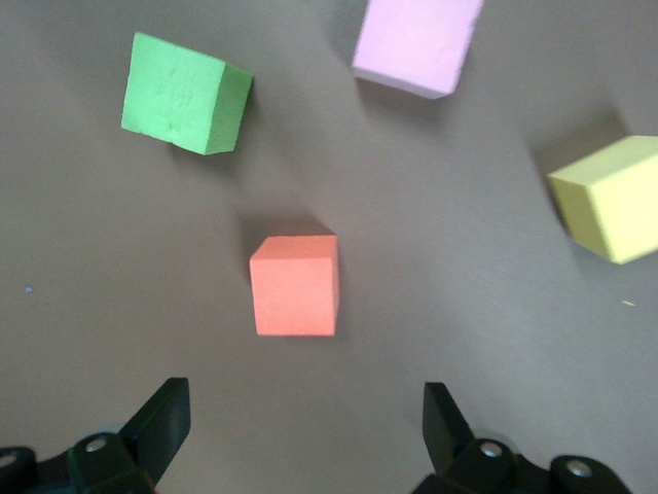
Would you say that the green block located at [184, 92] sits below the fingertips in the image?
No.

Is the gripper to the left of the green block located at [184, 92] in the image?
No.

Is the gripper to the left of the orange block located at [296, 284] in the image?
No.

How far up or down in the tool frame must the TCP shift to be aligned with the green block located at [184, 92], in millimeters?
Up 156 millimeters.

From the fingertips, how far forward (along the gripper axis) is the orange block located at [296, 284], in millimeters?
Roughly 126 millimeters.

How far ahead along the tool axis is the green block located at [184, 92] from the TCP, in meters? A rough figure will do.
Roughly 0.10 meters.

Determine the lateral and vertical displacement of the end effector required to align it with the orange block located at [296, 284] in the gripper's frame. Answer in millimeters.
Left 16 millimeters and up 27 millimeters.

